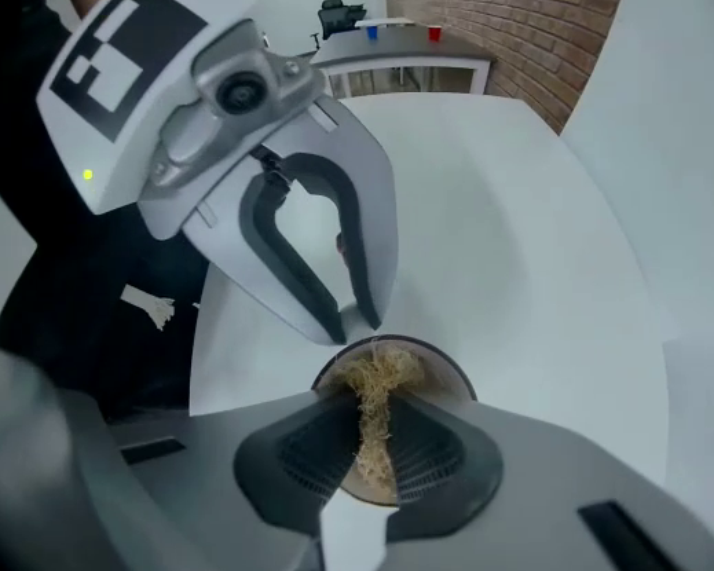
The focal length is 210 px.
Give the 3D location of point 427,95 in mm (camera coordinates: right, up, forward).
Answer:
(140, 400, 327)

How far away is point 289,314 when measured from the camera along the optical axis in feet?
0.381

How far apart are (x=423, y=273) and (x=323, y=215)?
14.2 centimetres

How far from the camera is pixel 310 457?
0.054 meters

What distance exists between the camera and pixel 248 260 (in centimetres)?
11.1

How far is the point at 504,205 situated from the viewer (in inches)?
8.29

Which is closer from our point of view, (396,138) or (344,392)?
(344,392)

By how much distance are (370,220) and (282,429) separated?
0.099 metres

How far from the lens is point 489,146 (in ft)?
0.819

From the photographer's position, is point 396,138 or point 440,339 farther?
point 396,138

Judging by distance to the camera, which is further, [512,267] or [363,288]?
[512,267]

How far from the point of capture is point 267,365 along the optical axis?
20.2 cm

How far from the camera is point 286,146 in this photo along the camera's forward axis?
100mm

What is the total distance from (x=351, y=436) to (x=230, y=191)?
0.141m

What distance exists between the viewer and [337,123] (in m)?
0.098

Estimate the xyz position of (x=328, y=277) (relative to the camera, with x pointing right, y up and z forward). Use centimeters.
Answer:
(-3.1, 0.9, 22.4)

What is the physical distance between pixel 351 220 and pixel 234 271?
0.239 ft

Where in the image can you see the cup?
(446, 369)
